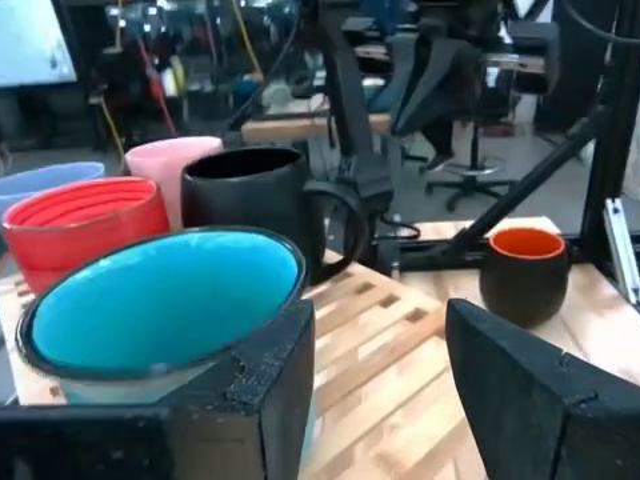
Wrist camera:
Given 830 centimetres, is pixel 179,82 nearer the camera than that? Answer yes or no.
yes
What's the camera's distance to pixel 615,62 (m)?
0.542
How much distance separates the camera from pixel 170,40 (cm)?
345.3
